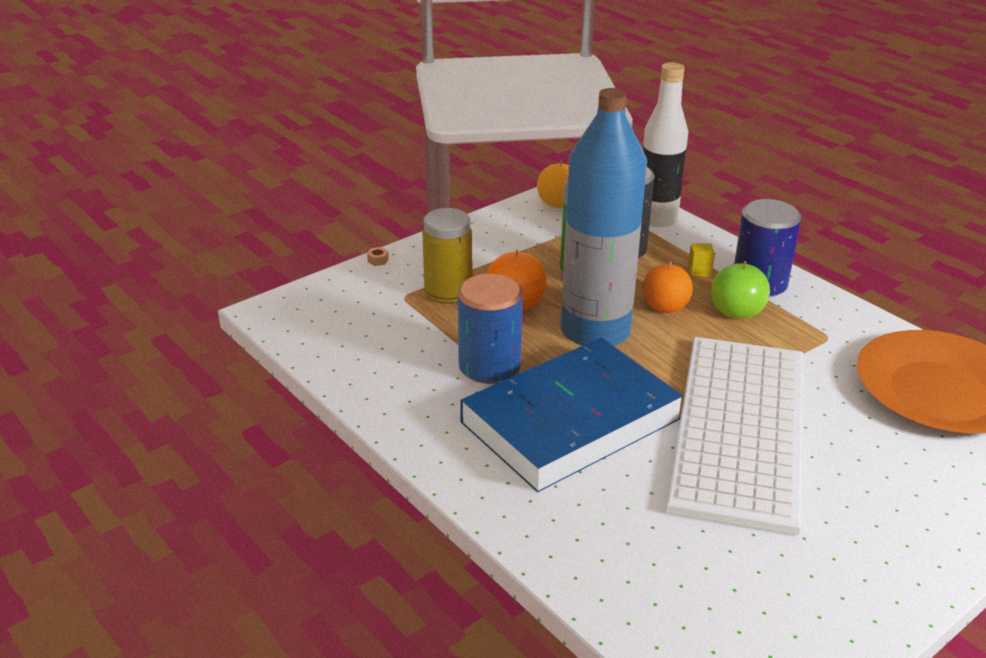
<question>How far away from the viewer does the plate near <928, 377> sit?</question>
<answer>Around 1.28 metres.</answer>
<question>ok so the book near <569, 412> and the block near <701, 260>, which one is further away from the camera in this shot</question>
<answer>The block.</answer>
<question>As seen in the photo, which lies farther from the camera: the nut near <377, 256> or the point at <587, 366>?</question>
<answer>The nut near <377, 256>.</answer>
